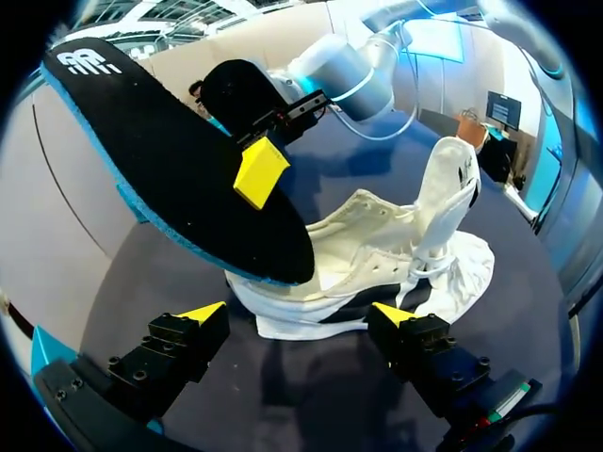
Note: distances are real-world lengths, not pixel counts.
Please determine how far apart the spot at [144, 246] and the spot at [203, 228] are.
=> About 42.6 centimetres.
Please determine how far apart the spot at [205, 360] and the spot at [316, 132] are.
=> About 68.9 centimetres.
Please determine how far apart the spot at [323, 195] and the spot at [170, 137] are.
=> About 30.5 centimetres.
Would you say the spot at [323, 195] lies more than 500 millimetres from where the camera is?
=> No.
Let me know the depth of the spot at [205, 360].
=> 6.9 centimetres, roughly.
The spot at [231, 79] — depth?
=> Close to 13.5 centimetres.
